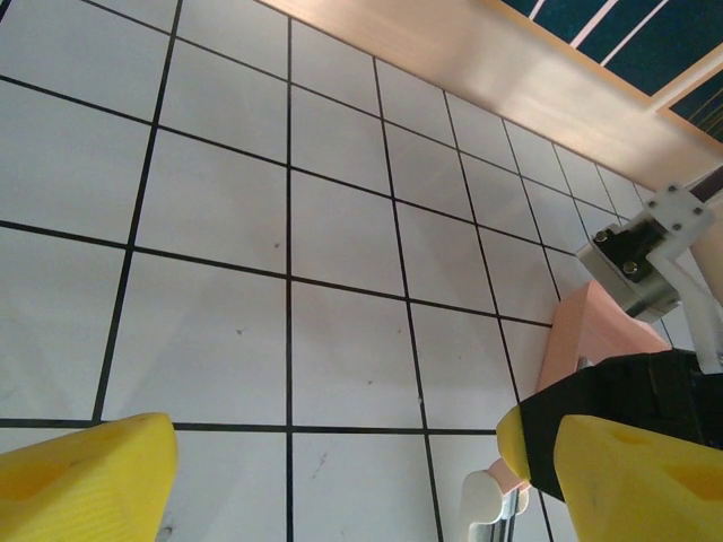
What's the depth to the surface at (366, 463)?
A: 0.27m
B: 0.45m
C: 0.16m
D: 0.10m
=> A
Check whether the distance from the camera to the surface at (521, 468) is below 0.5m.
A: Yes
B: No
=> A
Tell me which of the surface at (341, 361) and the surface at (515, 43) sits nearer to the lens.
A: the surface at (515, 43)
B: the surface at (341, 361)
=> B
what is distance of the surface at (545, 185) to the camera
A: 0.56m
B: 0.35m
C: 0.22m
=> A
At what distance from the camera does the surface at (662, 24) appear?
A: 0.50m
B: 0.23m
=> A
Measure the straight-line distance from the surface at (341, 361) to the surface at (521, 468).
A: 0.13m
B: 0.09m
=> A
